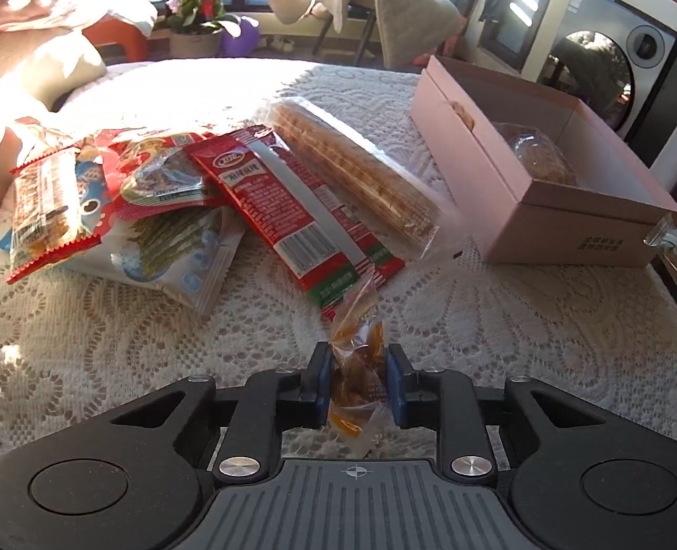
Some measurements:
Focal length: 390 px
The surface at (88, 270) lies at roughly 17.3 centimetres from the camera.
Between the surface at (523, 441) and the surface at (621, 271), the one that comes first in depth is the surface at (523, 441).
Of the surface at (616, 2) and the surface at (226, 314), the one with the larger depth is the surface at (616, 2).
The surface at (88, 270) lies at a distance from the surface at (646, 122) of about 168.2 centimetres.
